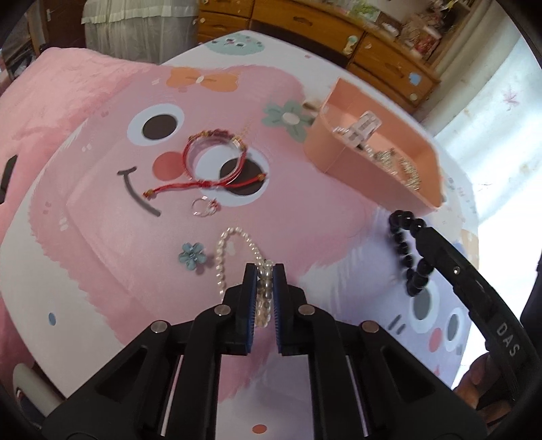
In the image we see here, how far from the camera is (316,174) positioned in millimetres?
207

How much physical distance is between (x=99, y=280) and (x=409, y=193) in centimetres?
29.8

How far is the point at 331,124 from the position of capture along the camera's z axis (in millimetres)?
241

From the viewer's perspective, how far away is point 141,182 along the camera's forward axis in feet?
0.547

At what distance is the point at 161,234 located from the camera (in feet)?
0.506

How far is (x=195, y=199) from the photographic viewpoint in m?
0.171

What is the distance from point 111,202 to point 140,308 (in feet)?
0.323

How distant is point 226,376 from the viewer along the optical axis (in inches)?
4.79

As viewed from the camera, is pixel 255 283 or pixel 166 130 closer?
pixel 255 283

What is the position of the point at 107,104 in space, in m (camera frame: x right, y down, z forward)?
(-0.217, -0.148, 0.195)

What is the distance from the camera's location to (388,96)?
2.176 ft

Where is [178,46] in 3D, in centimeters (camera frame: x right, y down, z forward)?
(-52.3, -99.6, 86.7)

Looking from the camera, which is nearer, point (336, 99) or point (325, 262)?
point (325, 262)

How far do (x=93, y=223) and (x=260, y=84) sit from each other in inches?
10.46

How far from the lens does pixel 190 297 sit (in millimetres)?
141

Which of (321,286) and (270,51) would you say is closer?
(321,286)

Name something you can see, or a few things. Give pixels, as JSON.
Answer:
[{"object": "pearl bracelet", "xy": [237, 257]}]

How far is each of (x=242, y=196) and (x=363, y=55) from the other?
832mm
